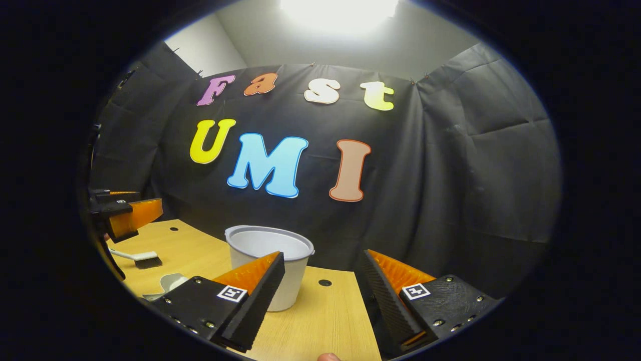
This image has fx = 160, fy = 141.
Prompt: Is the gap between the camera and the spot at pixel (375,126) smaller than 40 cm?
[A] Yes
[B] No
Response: [B]

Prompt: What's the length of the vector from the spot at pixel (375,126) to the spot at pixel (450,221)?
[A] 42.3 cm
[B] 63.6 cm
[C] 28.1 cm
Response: [B]

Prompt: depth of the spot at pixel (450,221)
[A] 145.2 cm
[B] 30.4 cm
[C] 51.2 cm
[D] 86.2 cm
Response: [C]

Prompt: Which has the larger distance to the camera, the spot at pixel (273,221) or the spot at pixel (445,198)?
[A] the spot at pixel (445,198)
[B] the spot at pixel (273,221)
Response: [B]

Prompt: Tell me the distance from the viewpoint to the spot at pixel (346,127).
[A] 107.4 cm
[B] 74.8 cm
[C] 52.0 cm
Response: [B]

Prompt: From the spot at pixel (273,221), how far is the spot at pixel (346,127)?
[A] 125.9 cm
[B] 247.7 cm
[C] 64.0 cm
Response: [C]

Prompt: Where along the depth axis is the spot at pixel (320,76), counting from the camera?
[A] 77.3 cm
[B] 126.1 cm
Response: [A]

